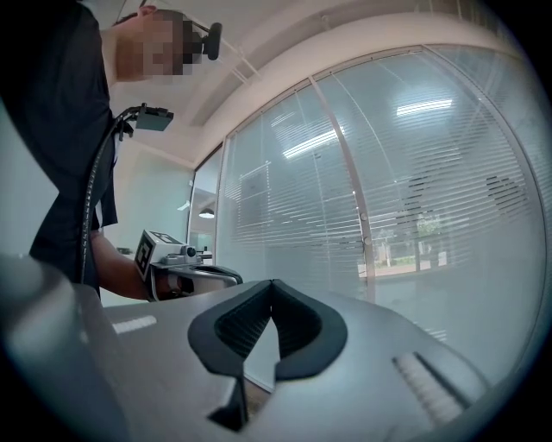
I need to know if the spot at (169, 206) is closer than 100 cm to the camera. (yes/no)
no

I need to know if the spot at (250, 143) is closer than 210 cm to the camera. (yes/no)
yes

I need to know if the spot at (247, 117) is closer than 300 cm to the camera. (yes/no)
yes

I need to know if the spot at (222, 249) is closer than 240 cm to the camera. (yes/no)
yes

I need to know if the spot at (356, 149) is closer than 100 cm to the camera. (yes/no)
yes

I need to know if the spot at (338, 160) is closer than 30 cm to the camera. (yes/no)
no

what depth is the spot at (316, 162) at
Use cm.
around 64.4 cm

